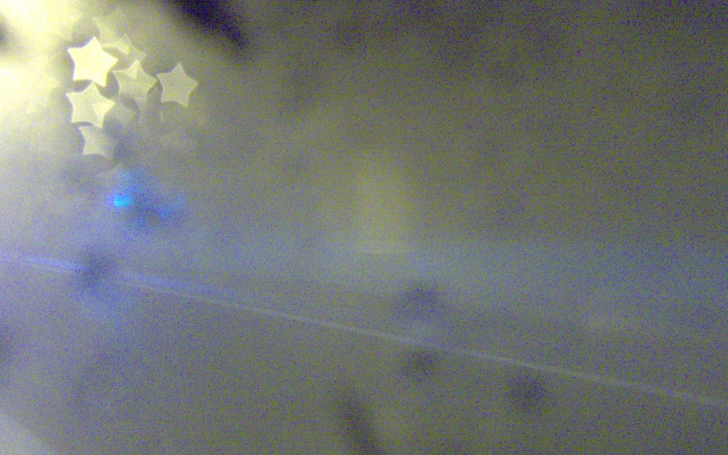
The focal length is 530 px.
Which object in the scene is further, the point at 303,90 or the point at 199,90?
the point at 199,90

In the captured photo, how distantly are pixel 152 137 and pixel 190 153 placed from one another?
147cm

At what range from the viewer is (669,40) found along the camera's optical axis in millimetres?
5460

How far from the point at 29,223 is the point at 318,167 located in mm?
12655

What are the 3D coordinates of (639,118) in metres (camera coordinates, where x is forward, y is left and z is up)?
(5.74, -2.89, 1.12)

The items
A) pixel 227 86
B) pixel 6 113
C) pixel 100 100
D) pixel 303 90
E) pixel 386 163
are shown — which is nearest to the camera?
pixel 386 163

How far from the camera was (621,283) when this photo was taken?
5827 millimetres

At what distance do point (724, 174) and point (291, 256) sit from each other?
5929mm

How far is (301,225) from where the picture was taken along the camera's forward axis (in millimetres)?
8939

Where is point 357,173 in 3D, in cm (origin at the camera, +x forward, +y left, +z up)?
(815, 11, 81)

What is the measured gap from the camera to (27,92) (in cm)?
1479

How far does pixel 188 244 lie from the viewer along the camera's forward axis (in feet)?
35.2

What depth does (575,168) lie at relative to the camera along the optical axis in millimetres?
6166

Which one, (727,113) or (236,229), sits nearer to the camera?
(727,113)

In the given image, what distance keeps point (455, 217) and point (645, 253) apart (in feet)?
7.25

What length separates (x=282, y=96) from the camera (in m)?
8.93

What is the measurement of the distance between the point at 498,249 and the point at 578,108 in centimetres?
185

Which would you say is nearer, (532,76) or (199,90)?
(532,76)

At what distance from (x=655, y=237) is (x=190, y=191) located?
27.8ft

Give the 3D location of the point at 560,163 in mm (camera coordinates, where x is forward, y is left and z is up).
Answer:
(6264, -2261, 728)

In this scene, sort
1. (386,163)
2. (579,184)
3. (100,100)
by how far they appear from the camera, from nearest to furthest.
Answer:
(579,184) < (386,163) < (100,100)

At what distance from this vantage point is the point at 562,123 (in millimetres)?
6200

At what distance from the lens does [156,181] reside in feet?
38.8
